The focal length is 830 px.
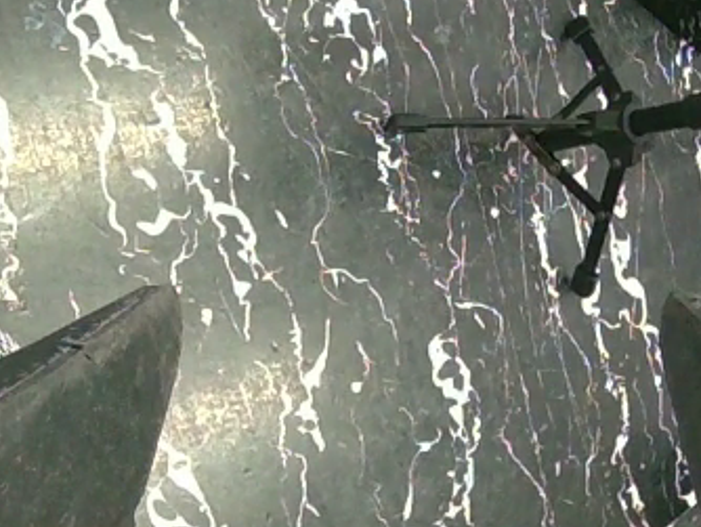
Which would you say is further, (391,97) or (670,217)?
(670,217)

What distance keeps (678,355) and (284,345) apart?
0.944 ft

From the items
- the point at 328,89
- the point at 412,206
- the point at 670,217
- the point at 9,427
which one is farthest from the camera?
the point at 670,217

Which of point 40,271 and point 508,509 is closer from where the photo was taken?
point 40,271

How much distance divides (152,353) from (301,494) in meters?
0.290

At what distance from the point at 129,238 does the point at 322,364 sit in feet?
0.378

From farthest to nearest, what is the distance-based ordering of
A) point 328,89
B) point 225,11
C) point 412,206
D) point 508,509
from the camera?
point 508,509 > point 412,206 > point 328,89 > point 225,11

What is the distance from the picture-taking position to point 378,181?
44.1 centimetres

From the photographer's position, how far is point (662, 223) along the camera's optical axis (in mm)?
579

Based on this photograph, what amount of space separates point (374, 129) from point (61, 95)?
0.160 metres

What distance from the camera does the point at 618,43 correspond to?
555 millimetres

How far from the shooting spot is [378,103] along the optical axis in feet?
1.448

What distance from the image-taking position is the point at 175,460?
378 millimetres

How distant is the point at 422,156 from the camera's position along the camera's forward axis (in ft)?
1.502

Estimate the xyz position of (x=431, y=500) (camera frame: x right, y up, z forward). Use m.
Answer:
(0.045, -0.129, 0.458)

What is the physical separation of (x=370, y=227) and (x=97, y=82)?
6.07 inches

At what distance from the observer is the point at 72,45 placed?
354 mm

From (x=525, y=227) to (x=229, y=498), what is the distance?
235 millimetres

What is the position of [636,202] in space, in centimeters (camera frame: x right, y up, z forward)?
(20.3, 4.3, 56.4)

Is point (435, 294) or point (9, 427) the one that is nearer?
point (9, 427)

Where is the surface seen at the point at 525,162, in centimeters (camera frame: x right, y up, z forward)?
(11.0, 6.3, 50.2)

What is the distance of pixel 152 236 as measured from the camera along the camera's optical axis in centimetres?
37.3

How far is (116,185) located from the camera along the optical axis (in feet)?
1.194
